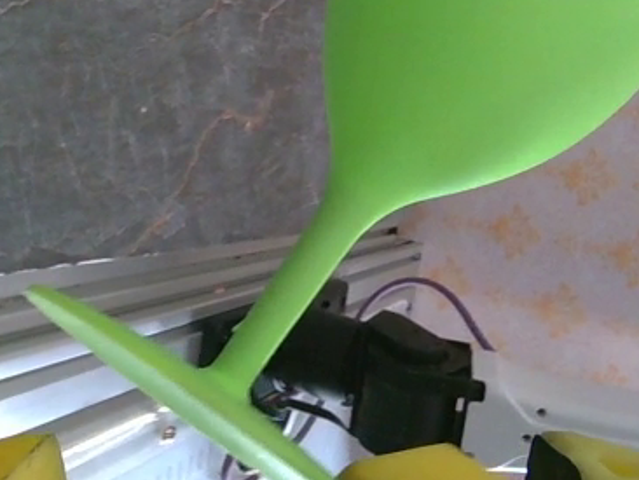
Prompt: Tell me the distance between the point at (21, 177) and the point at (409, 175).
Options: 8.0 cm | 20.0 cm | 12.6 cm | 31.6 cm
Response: 20.0 cm

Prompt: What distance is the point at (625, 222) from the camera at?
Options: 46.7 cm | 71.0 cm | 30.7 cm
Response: 71.0 cm

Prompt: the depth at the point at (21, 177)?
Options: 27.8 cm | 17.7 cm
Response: 27.8 cm

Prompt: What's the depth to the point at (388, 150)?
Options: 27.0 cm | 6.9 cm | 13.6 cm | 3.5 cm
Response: 13.6 cm

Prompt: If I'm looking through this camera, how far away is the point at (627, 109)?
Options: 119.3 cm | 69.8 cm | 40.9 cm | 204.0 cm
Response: 69.8 cm

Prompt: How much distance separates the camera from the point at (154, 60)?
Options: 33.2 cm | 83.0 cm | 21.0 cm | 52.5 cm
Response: 33.2 cm

